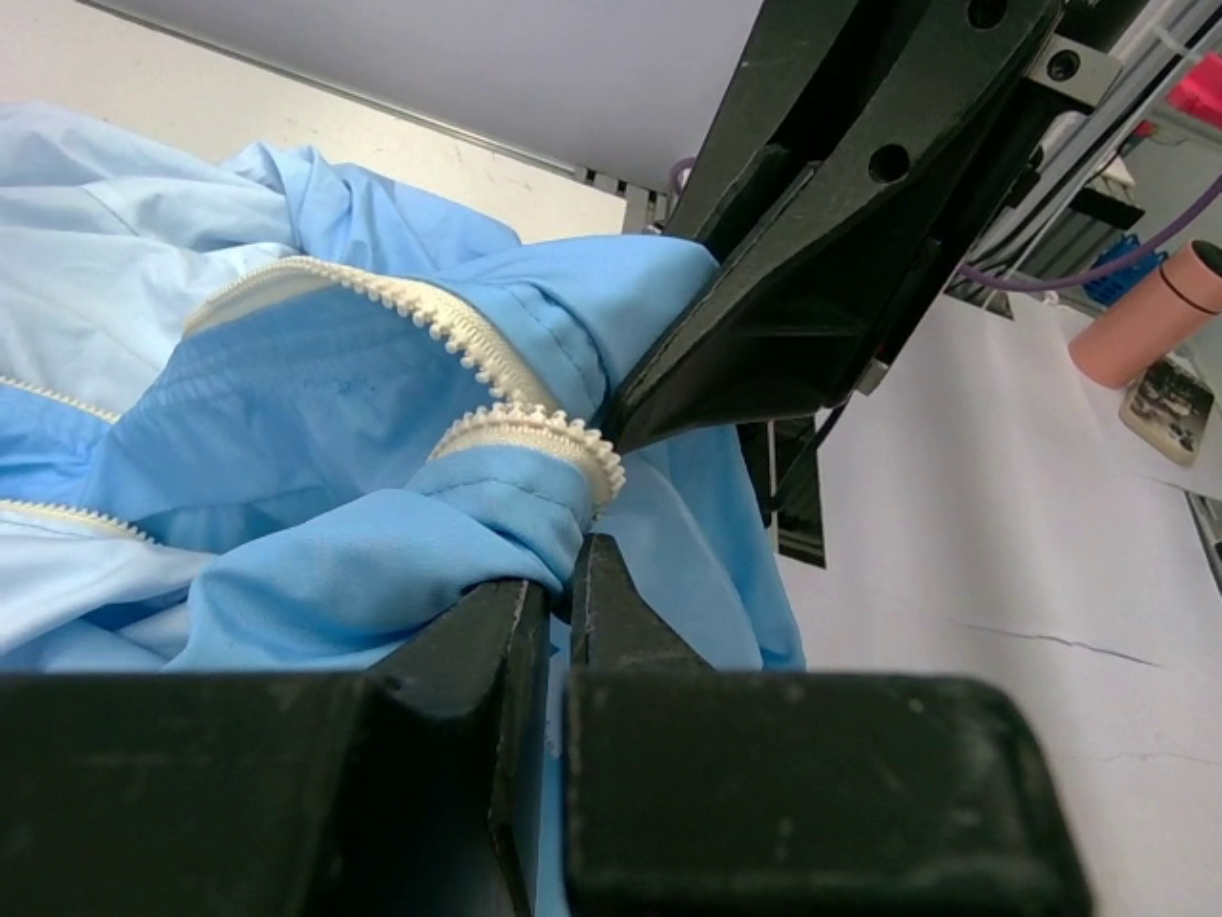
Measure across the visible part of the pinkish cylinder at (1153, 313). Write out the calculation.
True size ≈ 6.1 cm
Edges: (1133, 288), (1176, 342)
Apparent size = sqrt((1176 - 1133)^2 + (342 - 288)^2) = 69 px
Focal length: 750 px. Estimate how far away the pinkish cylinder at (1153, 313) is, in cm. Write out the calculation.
Distance = focal length * true size / apparent size = 750 * 6.1 / 69 = 66.3 cm
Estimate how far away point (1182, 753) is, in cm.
48.9
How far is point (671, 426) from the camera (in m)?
0.158
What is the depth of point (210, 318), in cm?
16.7
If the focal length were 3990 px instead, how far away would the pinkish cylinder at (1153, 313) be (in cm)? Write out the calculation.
Distance = focal length * true size / apparent size = 3990 * 6.1 / 69 = 352.7 cm
